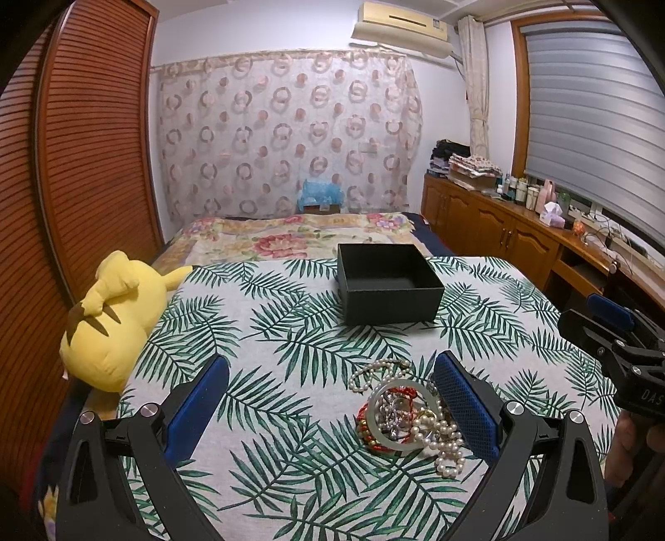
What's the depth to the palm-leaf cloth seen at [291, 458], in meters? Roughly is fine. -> 0.18
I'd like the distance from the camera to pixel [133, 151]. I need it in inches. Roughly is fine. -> 32
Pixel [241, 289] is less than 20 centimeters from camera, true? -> No
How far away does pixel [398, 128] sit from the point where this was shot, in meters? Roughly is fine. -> 1.88
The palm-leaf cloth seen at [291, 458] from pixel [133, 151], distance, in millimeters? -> 1337
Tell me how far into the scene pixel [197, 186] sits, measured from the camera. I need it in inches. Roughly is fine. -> 74
